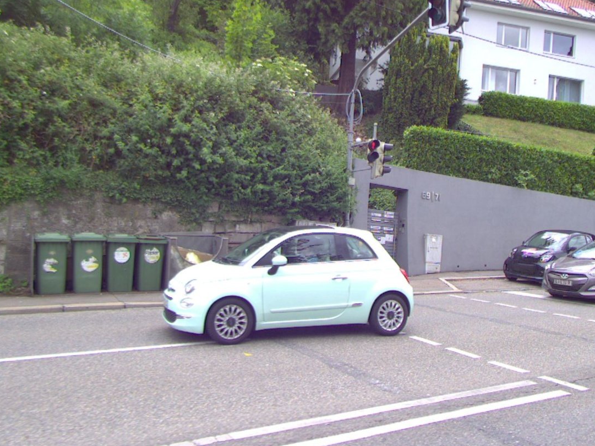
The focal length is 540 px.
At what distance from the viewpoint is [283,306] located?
22.9 feet

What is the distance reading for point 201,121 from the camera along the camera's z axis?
1143 cm

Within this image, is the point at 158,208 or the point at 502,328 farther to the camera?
the point at 158,208

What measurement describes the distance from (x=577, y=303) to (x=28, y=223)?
10918 millimetres

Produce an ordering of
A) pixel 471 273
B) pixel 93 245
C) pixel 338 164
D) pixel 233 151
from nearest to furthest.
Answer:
pixel 93 245 < pixel 233 151 < pixel 338 164 < pixel 471 273

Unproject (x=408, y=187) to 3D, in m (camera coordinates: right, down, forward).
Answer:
(3.45, -1.04, 16.71)

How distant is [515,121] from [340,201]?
20056mm

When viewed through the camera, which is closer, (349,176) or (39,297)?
(39,297)

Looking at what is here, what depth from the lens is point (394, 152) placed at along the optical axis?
857 inches

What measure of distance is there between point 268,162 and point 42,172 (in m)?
4.69

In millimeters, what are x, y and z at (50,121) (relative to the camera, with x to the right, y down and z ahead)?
(-4889, -1929, 10890)

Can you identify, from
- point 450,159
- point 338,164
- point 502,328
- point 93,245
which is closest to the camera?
point 502,328

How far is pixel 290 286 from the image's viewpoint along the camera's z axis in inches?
274

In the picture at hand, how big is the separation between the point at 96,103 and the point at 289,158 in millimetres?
4323

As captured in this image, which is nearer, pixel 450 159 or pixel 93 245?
pixel 93 245

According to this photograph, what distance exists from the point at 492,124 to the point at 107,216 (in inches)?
922

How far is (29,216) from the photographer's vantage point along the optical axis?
10.2 meters

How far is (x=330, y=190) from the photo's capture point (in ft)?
44.7

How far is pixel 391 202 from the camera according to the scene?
695 inches

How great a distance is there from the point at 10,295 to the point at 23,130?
10.4 ft

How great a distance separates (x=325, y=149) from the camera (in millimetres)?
14740

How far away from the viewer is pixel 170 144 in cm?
1122

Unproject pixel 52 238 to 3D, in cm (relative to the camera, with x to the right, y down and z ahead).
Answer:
(-432, 27, 964)
